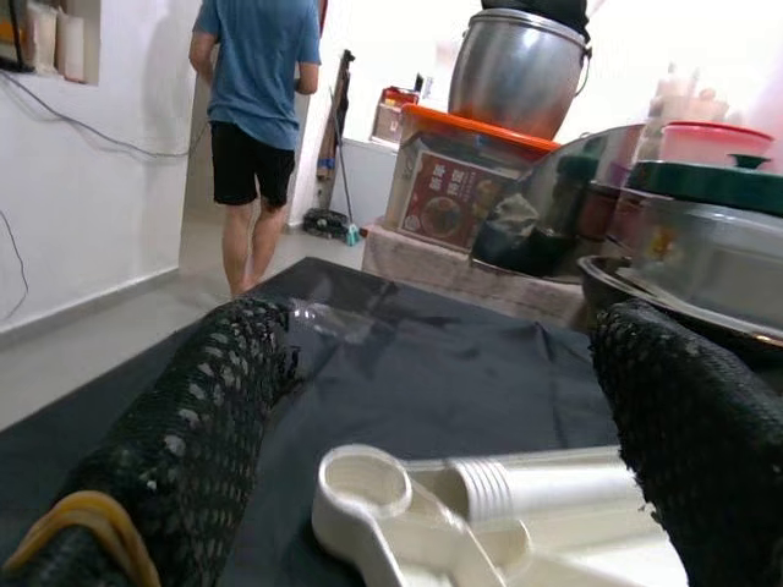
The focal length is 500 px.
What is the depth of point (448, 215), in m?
1.10
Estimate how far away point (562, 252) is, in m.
1.10
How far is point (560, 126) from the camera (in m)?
1.15
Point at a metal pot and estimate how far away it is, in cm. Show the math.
Position in the image: (520, 60)
Edge pixels: (460, 55), (576, 88)
Apparent size = sqrt((576 - 460)^2 + (88 - 55)^2) = 121 px
Actual size ≈ 26.9 cm
Distance from the camera = focal length * actual size / apparent size = 500 * 26.9 / 121 = 111.2 cm
